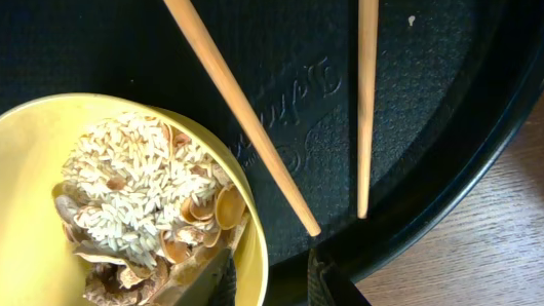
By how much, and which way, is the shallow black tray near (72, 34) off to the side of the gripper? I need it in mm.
Just about 93 millimeters to the left.
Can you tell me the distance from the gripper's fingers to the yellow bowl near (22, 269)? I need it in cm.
roughly 13.5 centimeters
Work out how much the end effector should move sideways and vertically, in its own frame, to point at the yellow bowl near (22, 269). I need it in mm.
It's 118 millimeters to the left and 48 millimeters down in the gripper's frame.
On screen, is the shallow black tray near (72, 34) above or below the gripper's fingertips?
The shallow black tray near (72, 34) appears above the gripper's fingertips in the image.
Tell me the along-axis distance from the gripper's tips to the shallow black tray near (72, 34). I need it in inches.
I'd say 3.5 inches.
